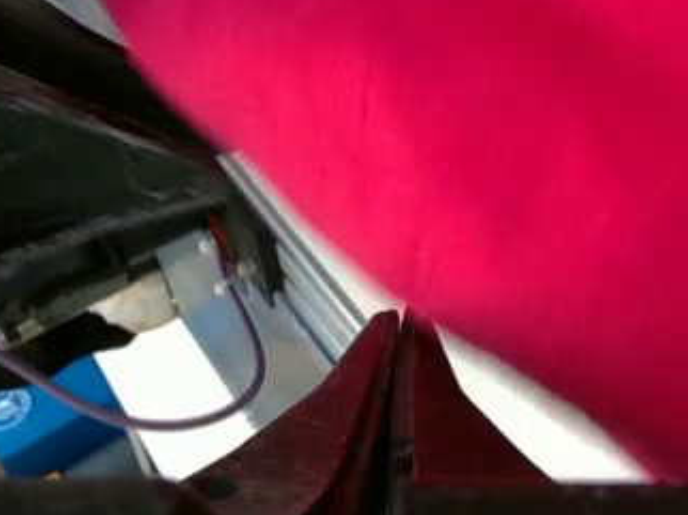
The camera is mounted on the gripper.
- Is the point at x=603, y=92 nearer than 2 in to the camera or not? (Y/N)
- N
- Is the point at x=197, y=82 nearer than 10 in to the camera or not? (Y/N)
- Y
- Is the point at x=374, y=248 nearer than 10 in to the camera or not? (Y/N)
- Y
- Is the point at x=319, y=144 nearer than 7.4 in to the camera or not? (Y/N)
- Y
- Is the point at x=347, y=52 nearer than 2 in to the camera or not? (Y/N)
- N
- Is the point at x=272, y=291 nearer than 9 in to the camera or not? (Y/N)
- N
